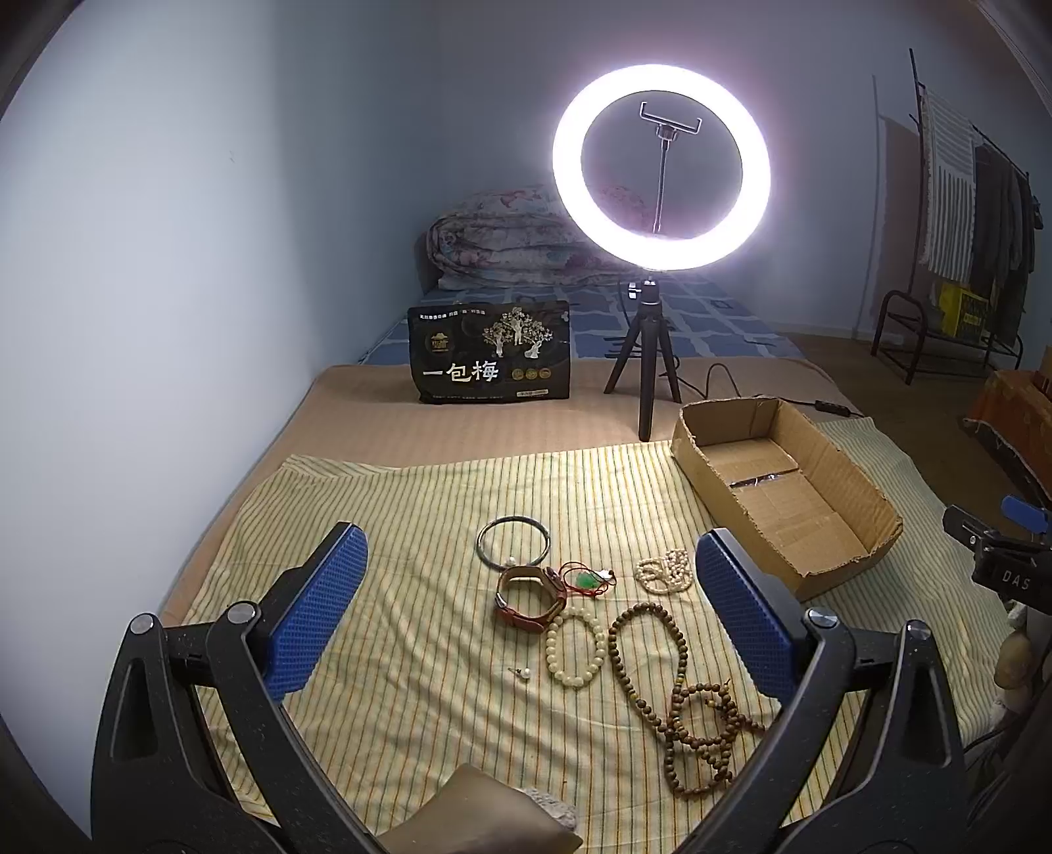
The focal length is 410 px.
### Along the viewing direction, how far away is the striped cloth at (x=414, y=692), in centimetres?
24.7 centimetres.

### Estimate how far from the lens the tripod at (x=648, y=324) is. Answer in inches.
19.6 inches.

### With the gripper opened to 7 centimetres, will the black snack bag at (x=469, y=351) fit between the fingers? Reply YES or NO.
NO.

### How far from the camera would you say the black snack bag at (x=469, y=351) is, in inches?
22.7 inches.

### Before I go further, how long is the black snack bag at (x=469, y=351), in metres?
0.233 metres.

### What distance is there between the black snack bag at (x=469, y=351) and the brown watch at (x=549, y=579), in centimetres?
36.0 centimetres.

